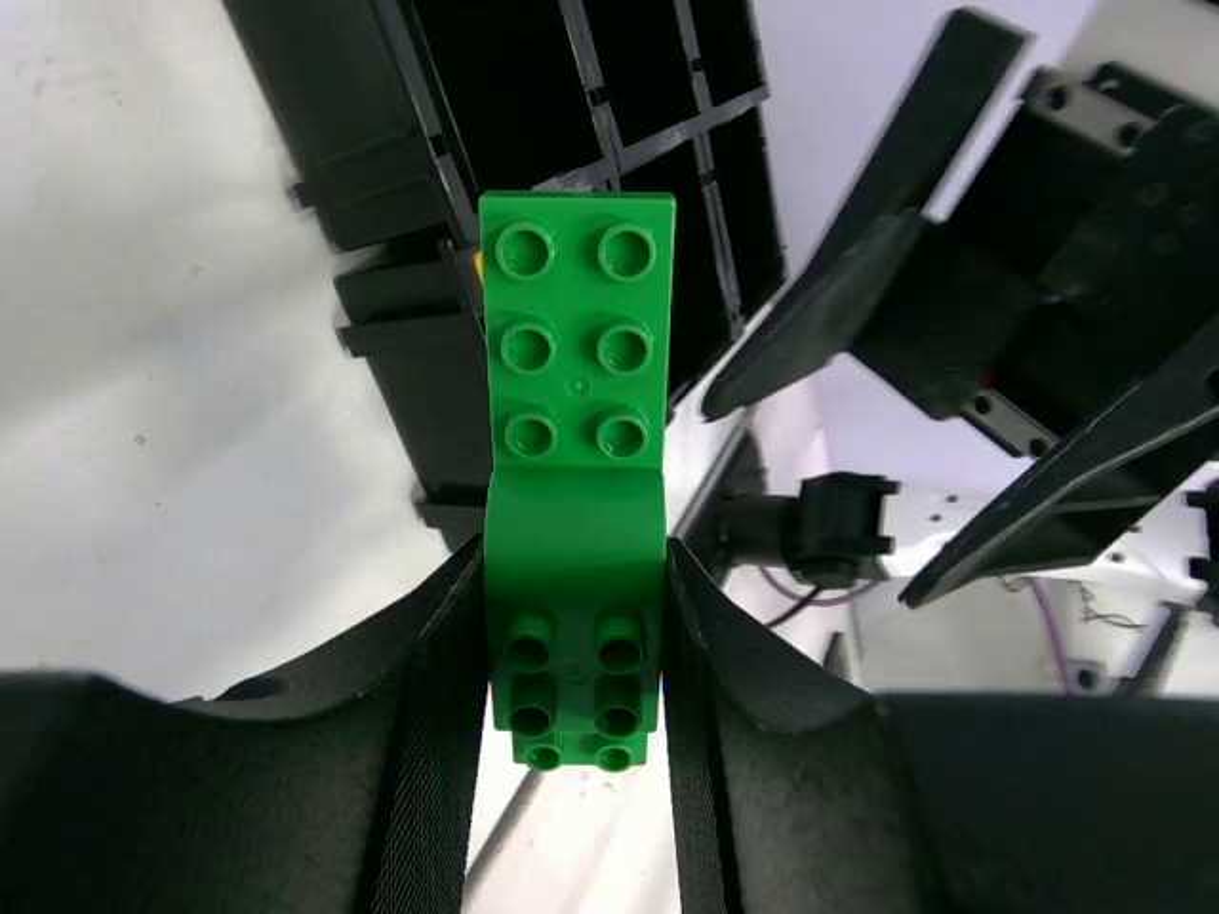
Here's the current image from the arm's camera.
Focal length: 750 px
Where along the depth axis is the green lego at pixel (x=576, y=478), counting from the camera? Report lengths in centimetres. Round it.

The green lego at pixel (x=576, y=478) sits about 13 centimetres away.

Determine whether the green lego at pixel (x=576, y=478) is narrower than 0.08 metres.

yes

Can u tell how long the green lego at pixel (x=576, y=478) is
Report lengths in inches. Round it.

Roughly 4 inches at its longest.

